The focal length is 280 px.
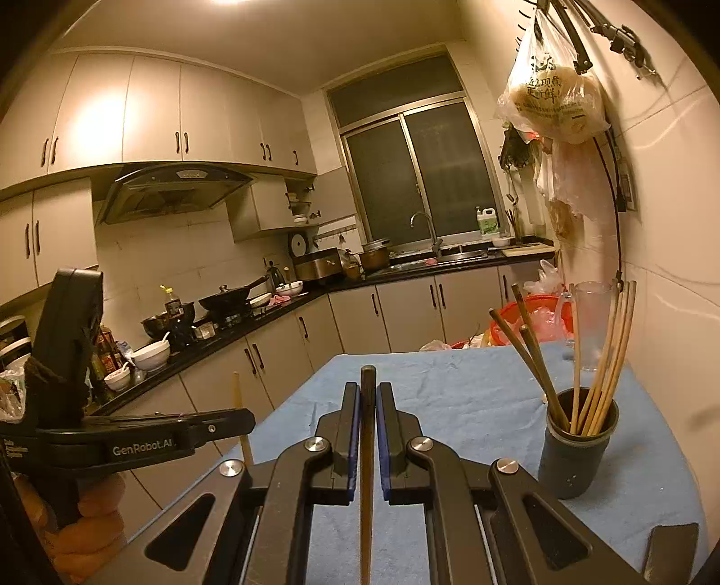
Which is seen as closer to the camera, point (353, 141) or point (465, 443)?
point (465, 443)

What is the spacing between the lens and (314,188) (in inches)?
88.38

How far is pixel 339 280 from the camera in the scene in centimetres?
192.9

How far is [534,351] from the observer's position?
0.171m

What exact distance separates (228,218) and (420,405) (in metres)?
1.928

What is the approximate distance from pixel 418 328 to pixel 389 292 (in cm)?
28.7

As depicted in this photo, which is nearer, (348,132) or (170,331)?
(170,331)

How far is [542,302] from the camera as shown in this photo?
859 millimetres

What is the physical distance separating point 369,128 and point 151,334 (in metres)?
2.219

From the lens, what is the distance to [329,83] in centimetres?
186.0

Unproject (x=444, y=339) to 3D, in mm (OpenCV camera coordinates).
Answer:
(495, 133, 1631)

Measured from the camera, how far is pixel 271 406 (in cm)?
129.8

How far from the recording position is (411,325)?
1701 mm

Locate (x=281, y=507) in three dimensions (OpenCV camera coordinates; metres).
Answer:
(-0.019, 0.044, 0.051)

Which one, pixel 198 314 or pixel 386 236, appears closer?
pixel 198 314

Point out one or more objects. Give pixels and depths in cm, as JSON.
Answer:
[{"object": "darker chopstick", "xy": [367, 387], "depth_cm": 10.8}, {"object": "dark grey holder", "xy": [575, 445], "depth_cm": 17.2}]

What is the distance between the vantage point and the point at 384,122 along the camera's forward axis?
6.261 ft

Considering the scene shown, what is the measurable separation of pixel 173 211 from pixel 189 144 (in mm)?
444
